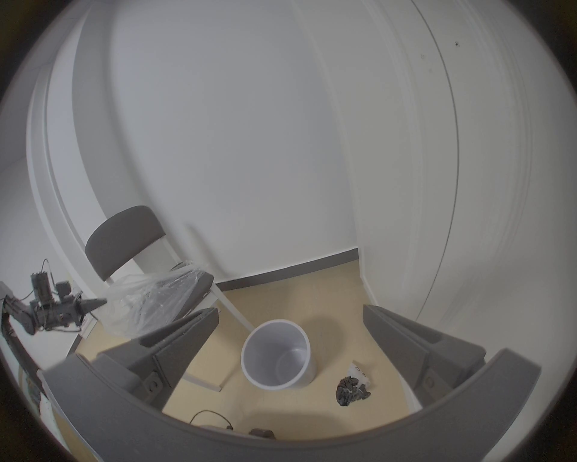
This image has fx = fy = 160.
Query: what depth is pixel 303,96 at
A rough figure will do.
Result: Roughly 0.51 meters.
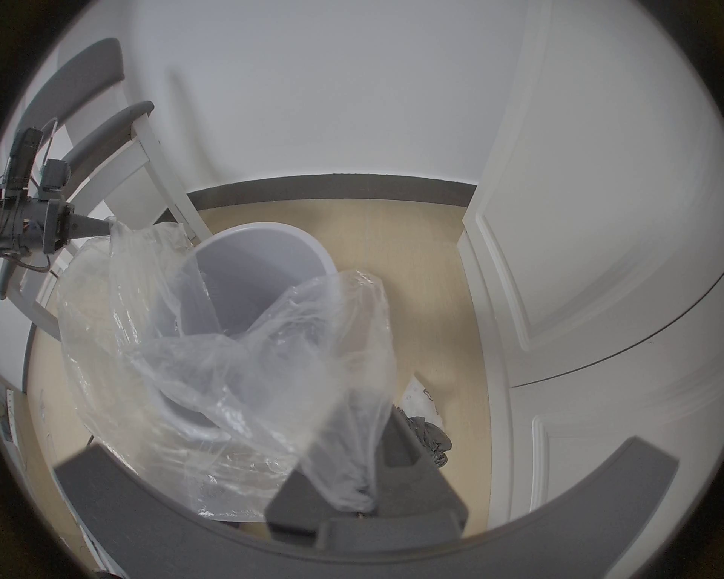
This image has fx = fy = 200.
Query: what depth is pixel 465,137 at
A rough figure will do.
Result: Roughly 0.43 meters.
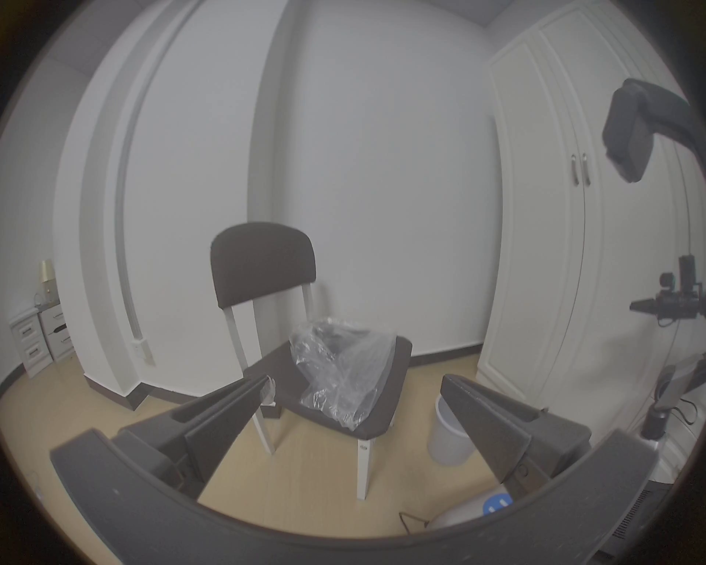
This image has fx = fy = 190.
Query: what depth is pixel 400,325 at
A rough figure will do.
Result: Roughly 1.00 meters.
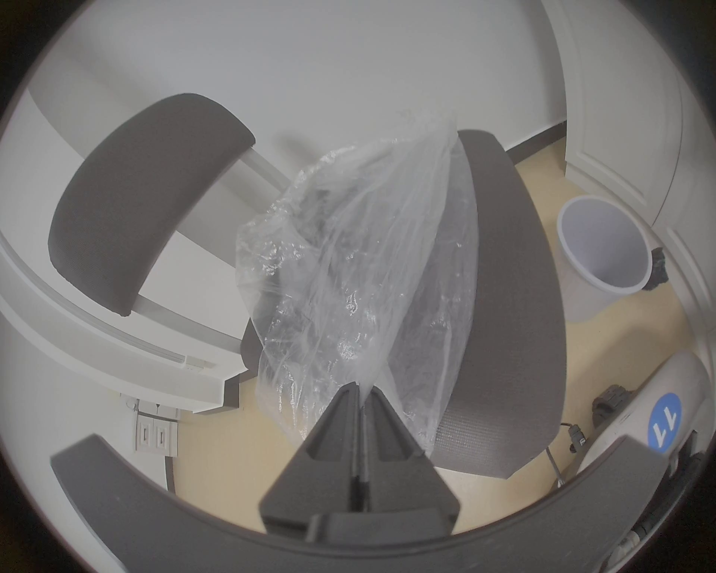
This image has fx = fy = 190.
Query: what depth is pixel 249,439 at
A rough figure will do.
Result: Roughly 0.70 meters.
